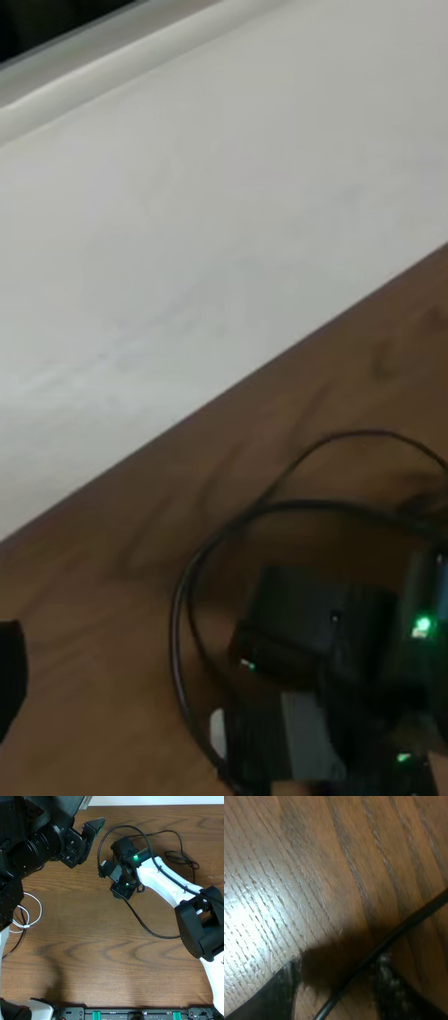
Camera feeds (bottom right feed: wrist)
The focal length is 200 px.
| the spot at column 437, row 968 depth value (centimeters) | 10 |
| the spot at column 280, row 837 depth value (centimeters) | 9 |
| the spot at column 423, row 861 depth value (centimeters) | 9 |
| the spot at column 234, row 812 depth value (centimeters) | 9 |
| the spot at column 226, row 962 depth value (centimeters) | 11 |
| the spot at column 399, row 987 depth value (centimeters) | 7 |
